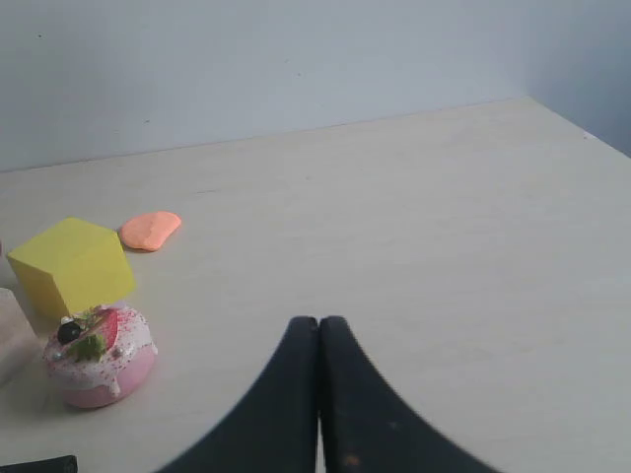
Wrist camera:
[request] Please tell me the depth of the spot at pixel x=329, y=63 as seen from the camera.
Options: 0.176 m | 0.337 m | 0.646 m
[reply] 0.646 m
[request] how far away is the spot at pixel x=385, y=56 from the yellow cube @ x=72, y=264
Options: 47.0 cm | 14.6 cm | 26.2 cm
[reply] 47.0 cm
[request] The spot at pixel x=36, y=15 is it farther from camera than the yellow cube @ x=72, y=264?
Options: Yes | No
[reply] Yes
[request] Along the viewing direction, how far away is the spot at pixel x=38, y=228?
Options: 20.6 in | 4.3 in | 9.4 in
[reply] 20.6 in
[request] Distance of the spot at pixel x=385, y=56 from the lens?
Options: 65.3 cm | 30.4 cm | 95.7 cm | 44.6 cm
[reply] 65.3 cm
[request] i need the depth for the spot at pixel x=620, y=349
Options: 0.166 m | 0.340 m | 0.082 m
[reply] 0.340 m
